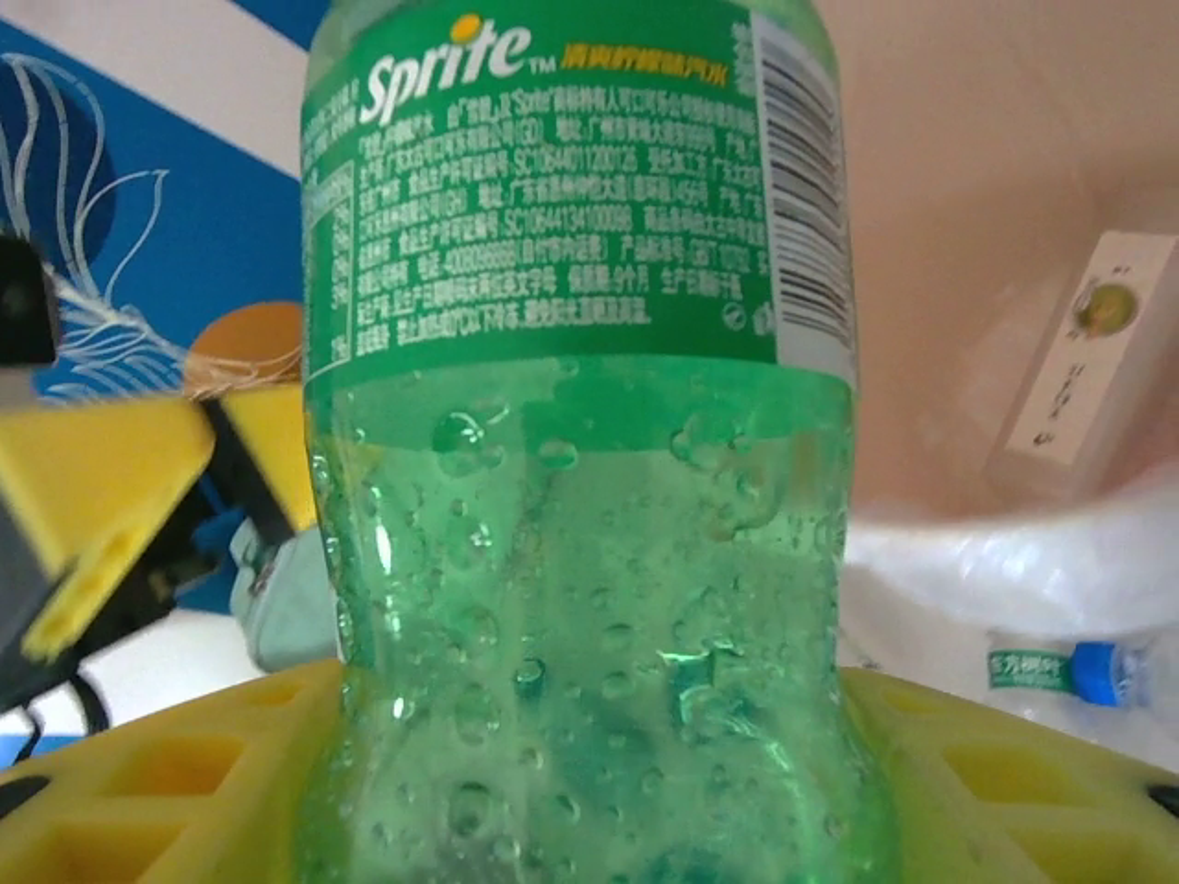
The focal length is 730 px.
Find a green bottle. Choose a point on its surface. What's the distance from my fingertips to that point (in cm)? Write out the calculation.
Where the fingertips would meet: pixel (596, 701), depth ≈ 9.4 cm
Green bottle: pixel (579, 369), depth ≈ 6.7 cm
Ahead = object depth − fingertip depth = 6.7 − 9.4 = -2.7 cm
Right of the fingertips ≈ -0.2 cm
Down from the fingertips ≈ -4.0 cm
Total distance = √(ahead² + right² + down²) = √((-2.7)² + (-0.2)² + (-4.0)²) = 4.8 cm
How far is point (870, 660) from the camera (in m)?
0.450
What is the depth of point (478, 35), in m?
0.069
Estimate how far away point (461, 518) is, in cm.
6.9
